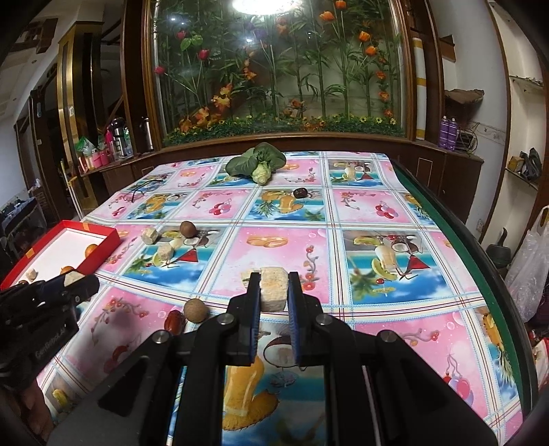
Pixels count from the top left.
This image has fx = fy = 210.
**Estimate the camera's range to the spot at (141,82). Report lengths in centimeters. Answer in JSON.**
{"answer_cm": 119.6}

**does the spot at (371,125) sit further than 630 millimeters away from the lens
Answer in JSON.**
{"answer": true}

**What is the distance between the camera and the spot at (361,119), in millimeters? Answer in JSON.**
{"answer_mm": 1143}

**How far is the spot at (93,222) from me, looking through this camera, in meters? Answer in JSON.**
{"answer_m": 0.374}

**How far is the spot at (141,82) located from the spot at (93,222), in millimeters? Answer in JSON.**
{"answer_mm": 1582}

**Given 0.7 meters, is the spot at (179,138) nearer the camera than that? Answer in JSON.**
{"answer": false}

